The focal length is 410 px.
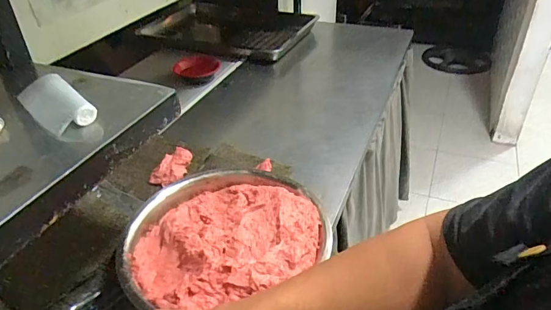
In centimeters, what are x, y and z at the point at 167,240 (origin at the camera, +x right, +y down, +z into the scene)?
(-15.6, 12.3, 59.6)

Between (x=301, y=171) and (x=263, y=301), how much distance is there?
515mm

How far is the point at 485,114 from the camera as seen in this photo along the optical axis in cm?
232.9

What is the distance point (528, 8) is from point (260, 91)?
5.071ft

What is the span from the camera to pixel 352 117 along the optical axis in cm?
104.4

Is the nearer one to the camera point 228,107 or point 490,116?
point 228,107

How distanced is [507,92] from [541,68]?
227mm

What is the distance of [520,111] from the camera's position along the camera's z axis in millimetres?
2194

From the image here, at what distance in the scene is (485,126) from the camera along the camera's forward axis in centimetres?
226.5

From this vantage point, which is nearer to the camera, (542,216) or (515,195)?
(542,216)

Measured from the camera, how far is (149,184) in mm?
860

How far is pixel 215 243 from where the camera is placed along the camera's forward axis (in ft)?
1.808

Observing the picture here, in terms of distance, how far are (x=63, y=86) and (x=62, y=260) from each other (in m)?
0.262

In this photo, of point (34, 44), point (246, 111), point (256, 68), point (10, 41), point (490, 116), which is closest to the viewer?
point (10, 41)

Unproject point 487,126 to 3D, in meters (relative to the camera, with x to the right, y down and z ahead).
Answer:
(1.163, -0.159, 2.265)

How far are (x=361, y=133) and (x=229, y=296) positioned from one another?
0.626m

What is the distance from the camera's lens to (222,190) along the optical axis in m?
0.685

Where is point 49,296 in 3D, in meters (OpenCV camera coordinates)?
(-0.325, 0.204, 0.595)

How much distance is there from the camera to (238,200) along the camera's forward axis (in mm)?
659

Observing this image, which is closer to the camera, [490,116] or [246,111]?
[246,111]

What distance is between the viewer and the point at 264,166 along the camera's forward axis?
0.861 meters

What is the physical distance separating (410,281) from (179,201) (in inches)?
16.76

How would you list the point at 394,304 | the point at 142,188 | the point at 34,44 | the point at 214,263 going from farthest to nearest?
the point at 142,188 > the point at 34,44 > the point at 214,263 > the point at 394,304
